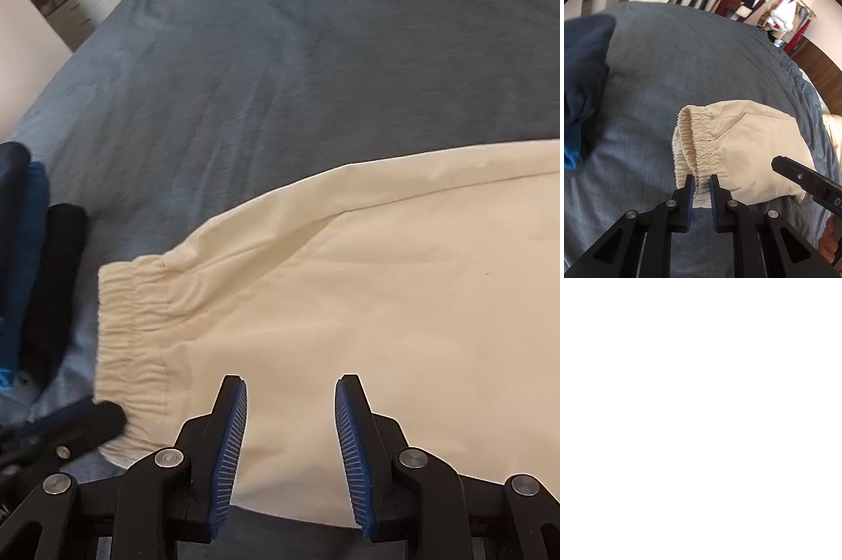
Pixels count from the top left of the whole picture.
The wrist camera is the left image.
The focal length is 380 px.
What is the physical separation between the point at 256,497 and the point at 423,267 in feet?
0.465

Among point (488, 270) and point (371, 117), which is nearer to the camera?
point (488, 270)

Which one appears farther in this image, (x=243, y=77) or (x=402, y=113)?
(x=243, y=77)

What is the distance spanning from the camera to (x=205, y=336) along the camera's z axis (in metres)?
0.212

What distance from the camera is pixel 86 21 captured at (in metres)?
2.481

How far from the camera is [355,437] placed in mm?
87

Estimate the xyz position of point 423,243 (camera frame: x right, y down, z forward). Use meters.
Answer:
(0.075, -0.019, 0.191)

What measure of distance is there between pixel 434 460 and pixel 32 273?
32.2 cm

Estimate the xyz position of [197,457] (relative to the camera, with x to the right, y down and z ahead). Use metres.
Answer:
(-0.019, 0.041, 0.080)

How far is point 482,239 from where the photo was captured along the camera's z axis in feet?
0.588

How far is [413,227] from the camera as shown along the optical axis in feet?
0.649

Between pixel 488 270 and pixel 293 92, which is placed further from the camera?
pixel 293 92

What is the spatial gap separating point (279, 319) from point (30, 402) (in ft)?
0.780

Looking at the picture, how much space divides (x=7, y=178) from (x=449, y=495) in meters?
0.337

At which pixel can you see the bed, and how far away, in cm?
(411, 42), 29.3 cm

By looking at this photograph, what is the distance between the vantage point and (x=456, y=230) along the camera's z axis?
0.187 metres

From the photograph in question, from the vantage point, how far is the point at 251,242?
22.4 cm

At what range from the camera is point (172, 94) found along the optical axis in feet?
1.314
